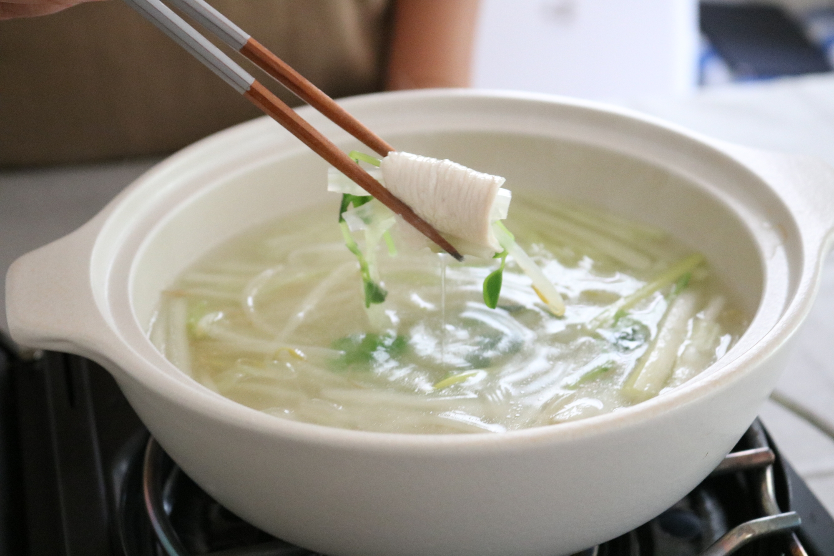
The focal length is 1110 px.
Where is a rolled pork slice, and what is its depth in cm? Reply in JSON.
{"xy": [448, 198], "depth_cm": 37.1}
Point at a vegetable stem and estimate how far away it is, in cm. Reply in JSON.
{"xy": [662, 350], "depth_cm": 41.4}
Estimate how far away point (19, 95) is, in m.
0.58
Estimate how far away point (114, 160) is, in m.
0.62
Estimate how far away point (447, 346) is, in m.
0.42
